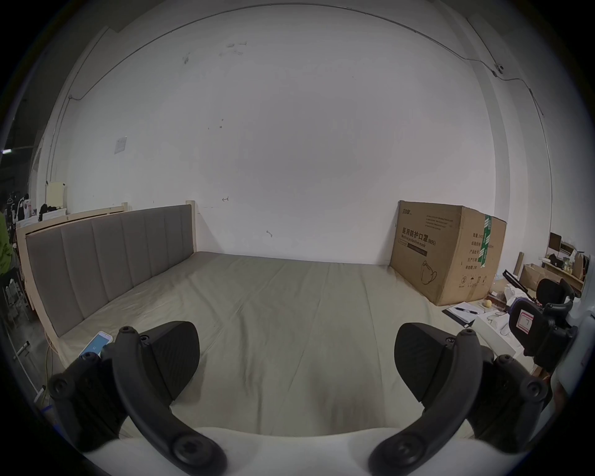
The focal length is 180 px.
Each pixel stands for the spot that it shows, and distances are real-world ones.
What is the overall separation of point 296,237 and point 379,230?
0.61 metres

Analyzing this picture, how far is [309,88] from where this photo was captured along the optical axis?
97.5cm

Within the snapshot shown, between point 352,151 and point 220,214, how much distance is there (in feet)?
3.38

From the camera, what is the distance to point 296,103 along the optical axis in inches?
39.69

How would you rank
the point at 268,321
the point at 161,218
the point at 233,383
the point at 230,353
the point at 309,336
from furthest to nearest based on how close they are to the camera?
the point at 161,218, the point at 268,321, the point at 309,336, the point at 230,353, the point at 233,383

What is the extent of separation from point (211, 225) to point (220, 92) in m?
1.07

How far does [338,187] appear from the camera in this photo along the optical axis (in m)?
1.14

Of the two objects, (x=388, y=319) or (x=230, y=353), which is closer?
(x=230, y=353)

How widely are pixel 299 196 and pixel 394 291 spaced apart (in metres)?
0.82

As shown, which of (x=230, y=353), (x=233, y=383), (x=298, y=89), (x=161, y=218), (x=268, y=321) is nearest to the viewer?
(x=233, y=383)

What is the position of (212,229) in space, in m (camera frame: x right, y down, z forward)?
(-0.632, -0.066, 1.212)

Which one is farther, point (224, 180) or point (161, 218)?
point (224, 180)

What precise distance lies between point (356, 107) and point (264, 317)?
1.41 m

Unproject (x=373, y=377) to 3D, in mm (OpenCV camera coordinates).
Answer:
(195, 359, 334)

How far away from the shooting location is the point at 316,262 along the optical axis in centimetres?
118.9

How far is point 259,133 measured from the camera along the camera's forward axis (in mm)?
1061

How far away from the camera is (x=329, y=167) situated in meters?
1.11

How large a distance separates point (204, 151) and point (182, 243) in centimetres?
68.8

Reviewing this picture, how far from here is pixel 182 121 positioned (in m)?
1.01

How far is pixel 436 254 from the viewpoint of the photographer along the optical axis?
2.382 ft

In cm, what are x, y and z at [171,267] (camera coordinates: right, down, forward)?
(-75.4, 17.5, 87.0)

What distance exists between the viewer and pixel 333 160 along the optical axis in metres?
1.10

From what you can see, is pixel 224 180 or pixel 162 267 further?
pixel 224 180
